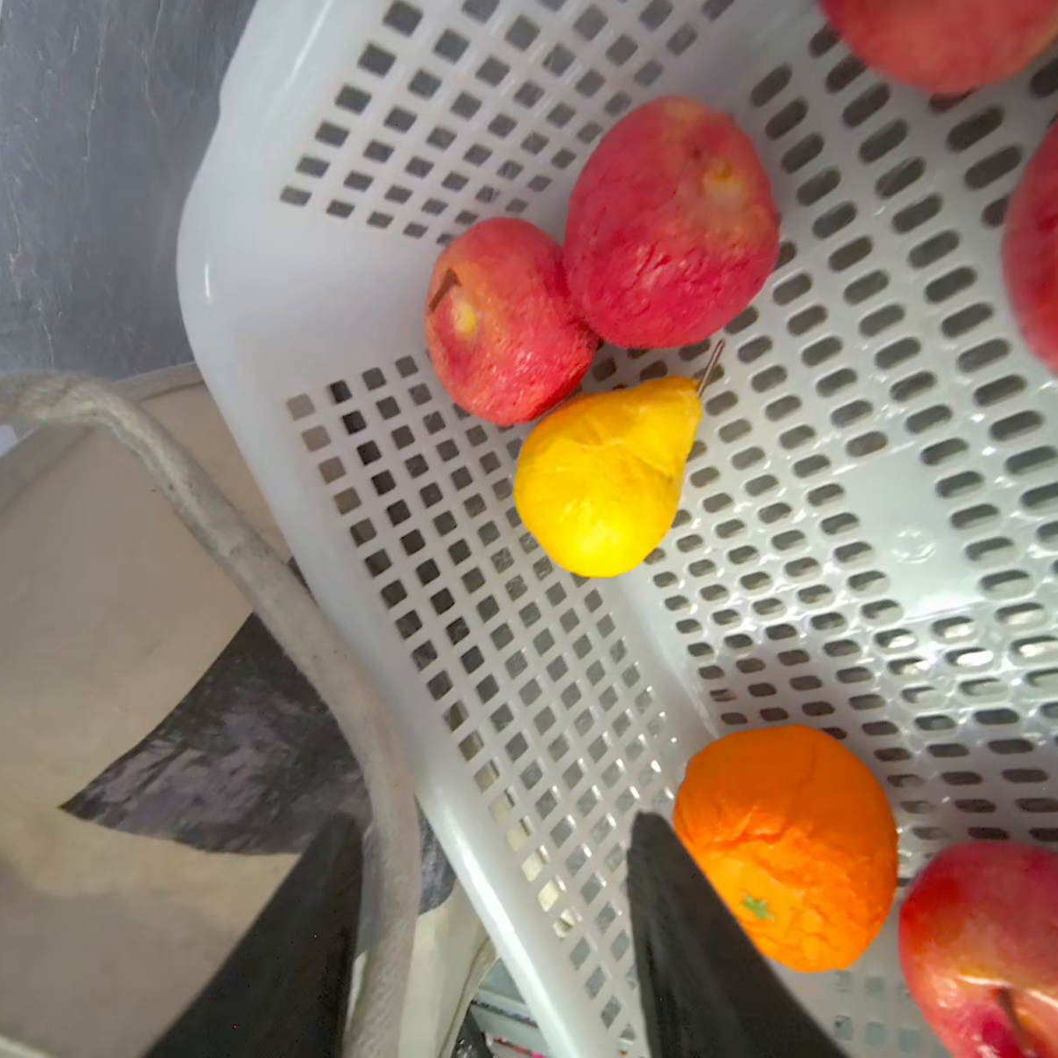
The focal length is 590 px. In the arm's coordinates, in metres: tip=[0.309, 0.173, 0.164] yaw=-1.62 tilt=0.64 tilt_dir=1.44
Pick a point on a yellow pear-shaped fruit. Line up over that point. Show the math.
Yellow pear-shaped fruit: at (599, 475)
Where the gripper would land: (741, 520)
Offset right in the picture ~ -0.030 m
Offset up in the picture ~ 0.024 m
Picture right, in the arm's axes = (cos(yaw), sin(yaw)) = (cos(-1.62), sin(-1.62)) = (-0.049, -0.999)
Picture up, in the arm's axes = (-sin(yaw), cos(yaw)) = (0.999, -0.049)
Move = offset right * picture right + offset up * picture up = -0.030 * (-0.049, -0.999) + 0.024 * (0.999, -0.049) = (0.025, 0.029) m
New position = tip + move = (0.309, 0.173) + (0.025, 0.029) = (0.334, 0.202) m
Distance to move = sqrt(0.025**2 + 0.029**2) = 0.038 m
Already lined up (within 0.02 m)? 0.038 >= 0.02, so no
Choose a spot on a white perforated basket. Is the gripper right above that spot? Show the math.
White perforated basket: at (999, 570)
Where the gripper would land: (741, 520)
Offset right in the picture ~ 0.068 m
Offset up in the picture ~ 0.004 m
Picture right, in the arm's axes = (cos(yaw), sin(yaw)) = (cos(-1.62), sin(-1.62)) = (-0.049, -0.999)
Picture up, in the arm's axes = (-sin(yaw), cos(yaw)) = (0.999, -0.049)
Move = offset right * picture right + offset up * picture up = 0.068 * (-0.049, -0.999) + 0.004 * (0.999, -0.049) = (0.001, -0.068) m
New position = tip + move = (0.309, 0.173) + (0.001, -0.068) = (0.310, 0.105) m
Distance to move = sqrt(0.001**2 + (-0.068)**2) = 0.068 m
Lined up (within 0.02 m)? 0.068 >= 0.02, so no
